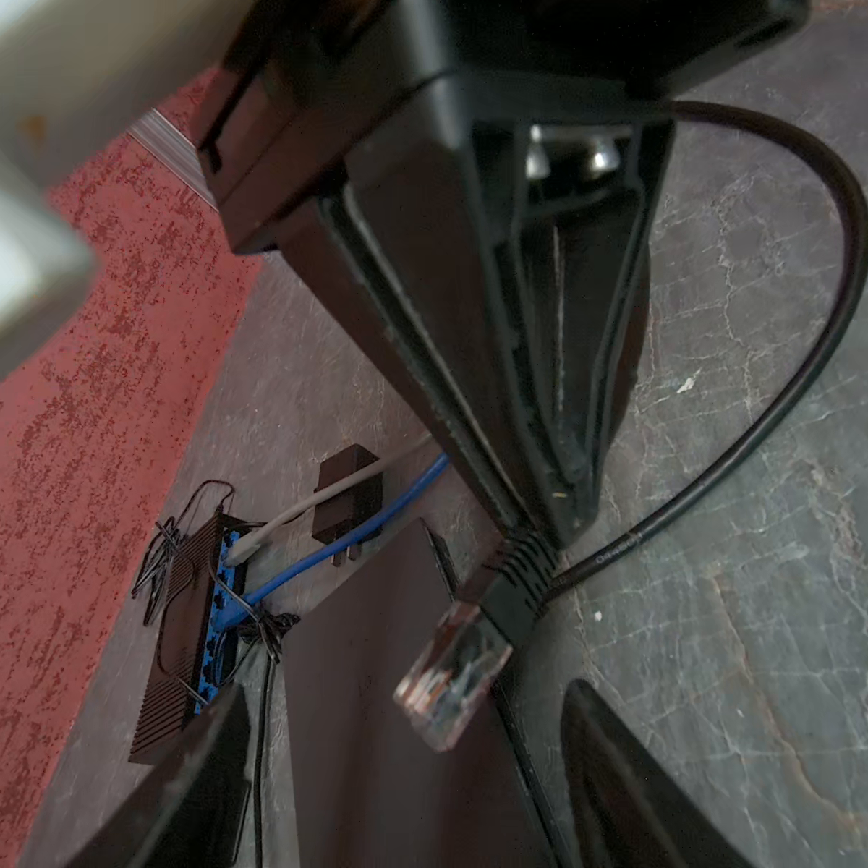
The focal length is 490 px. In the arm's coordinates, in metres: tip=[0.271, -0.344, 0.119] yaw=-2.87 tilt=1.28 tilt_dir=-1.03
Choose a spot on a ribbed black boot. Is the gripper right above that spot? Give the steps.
Ribbed black boot: at (524, 570)
Going straight down, the gripper lands at: (628, 776)
Error right in the image ≈ 0.027 m, after correcting for the viewing angle (in raw pixels, the point is left of the landing spot)
Error up in the image ≈ 0.021 m
Image right, in the arm's axes = (cos(yaw), sin(yaw)) = (cos(-2.87), sin(-2.87)) = (-0.963, -0.268)
Image up, in the arm's axes = (-sin(yaw), cos(yaw)) = (0.268, -0.963)
Move = error right · image right + error up · image up = 0.027 · (-0.963, -0.268) + 0.021 · (0.268, -0.963) = (-0.020, -0.027) m
New position = tip + move = (0.271, -0.344) + (-0.020, -0.027) = (0.251, -0.371) m
Distance to move = √((-0.020)² + (-0.027)²) = 0.034 m
Lined up (within 0.02 m)? 0.034 ≥ 0.02, so no
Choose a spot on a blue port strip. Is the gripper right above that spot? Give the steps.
Blue port strip: at (218, 608)
Going straight down, the gripper lands at: (628, 776)
Error right in the image ≈ -0.243 m
Error up in the image ≈ 0.111 m
Image right, in the arm's axes = (cos(yaw), sin(yaw)) = (cos(-2.87), sin(-2.87)) = (-0.963, -0.268)
Image up, in the arm's axes = (-sin(yaw), cos(yaw)) = (0.268, -0.963)
Move = error right · image right + error up · image up = -0.243 · (-0.963, -0.268) + 0.111 · (0.268, -0.963) = (0.264, -0.042) m
New position = tip + move = (0.271, -0.344) + (0.264, -0.042) = (0.535, -0.386) m
Distance to move = √(0.264² + (-0.042)²) = 0.267 m
Lined up (within 0.02 m)? 0.267 ≥ 0.02, so no
